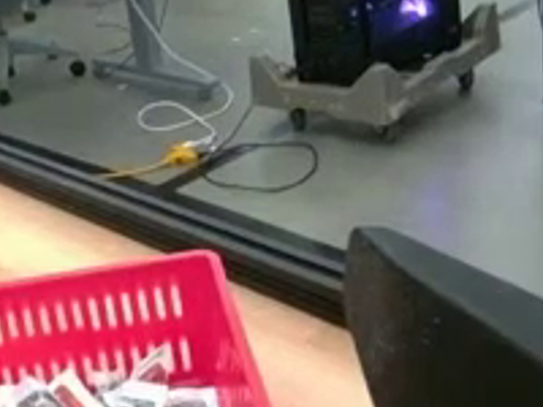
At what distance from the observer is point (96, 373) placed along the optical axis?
0.394 metres

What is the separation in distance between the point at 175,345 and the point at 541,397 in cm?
32.9

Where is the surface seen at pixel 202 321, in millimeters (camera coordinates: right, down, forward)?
(-31, 51, 391)

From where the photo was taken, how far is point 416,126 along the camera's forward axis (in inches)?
104.57

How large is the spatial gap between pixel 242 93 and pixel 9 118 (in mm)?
833

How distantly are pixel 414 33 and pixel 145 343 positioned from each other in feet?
8.356

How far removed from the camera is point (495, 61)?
3.052 metres

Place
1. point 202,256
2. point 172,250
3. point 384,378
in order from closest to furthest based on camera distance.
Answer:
point 384,378 < point 202,256 < point 172,250

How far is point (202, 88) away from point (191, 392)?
8.860 ft

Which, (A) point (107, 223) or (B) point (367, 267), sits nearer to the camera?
(B) point (367, 267)

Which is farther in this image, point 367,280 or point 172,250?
point 172,250

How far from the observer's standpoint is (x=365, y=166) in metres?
2.454

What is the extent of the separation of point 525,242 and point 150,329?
1750mm

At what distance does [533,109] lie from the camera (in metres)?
2.670

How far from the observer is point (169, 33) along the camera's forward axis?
12.095 ft

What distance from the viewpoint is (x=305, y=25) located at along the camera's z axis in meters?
2.744

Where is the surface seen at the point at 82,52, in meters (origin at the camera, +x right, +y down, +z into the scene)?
(-0.766, -0.614, 3.515)

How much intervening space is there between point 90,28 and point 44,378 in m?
3.593

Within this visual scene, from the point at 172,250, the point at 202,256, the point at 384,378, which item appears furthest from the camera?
the point at 172,250

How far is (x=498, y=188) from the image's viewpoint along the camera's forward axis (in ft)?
7.491

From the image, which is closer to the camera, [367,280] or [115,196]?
[367,280]

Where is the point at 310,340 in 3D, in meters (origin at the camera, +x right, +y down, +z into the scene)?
(0.015, 0.063, 0.432)

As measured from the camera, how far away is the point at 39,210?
580mm
